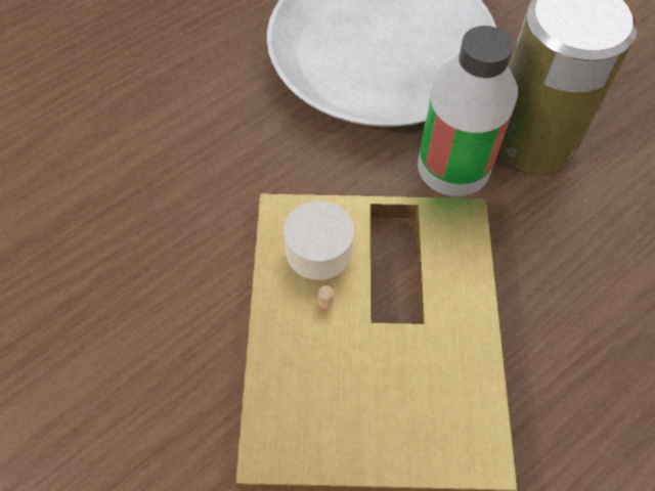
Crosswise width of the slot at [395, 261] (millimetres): 33
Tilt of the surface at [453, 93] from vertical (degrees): 30
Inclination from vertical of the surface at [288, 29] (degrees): 54
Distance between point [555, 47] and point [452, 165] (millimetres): 100
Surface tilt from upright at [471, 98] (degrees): 30
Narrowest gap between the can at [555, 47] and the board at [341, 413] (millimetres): 46
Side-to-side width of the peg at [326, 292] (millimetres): 9
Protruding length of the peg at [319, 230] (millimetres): 26
